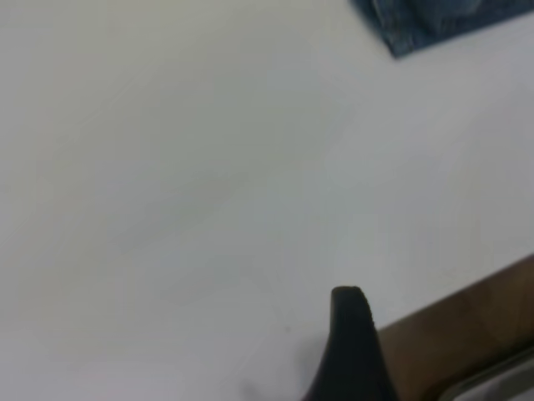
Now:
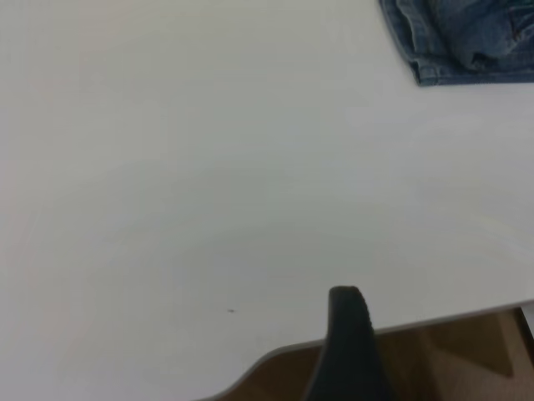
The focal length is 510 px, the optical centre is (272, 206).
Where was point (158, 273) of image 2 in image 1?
[186, 355]
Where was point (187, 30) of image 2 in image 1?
[117, 85]
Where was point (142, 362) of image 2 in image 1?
out of view
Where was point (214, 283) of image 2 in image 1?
[238, 349]
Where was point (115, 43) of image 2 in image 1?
[53, 123]
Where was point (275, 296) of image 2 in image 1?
[294, 344]
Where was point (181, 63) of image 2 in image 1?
[126, 127]
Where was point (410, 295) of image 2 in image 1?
[409, 306]
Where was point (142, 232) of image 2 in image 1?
[157, 320]
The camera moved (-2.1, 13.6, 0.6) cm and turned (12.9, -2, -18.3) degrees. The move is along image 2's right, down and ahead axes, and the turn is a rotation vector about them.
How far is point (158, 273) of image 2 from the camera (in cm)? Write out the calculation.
Match in image 1: (186, 355)
Lens distortion: small
Corrected for the turn = (186, 355) rotated by (-12.9, 2, 18.3) degrees = (132, 451)
Parallax in y = 451 - 273 = 178 px
Pixels from centre = 451 - 206 = 245 px
Depth = (focal length × move down - pixels from centre × move ahead) / parallax = (510 × 13.6 - 245 × 0.6) / 178 = (6936 - 147) / 178 = 6789 / 178 = 38.1 cm
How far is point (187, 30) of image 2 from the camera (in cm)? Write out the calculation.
Match in image 1: (117, 85)
Lens distortion: small
Corrected for the turn = (117, 85) rotated by (-12.9, 2, 18.3) degrees = (167, 163)
Parallax in y = 163 - 30 = 133 px
Pixels from centre = 163 - 206 = -43 px
Depth = (focal length × move down - pixels from centre × move ahead) / parallax = (510 × 13.6 - (-43) × 0.6) / 133 = (6936 - (-25.8)) / 133 = 6961.8 / 133 = 52.3 cm
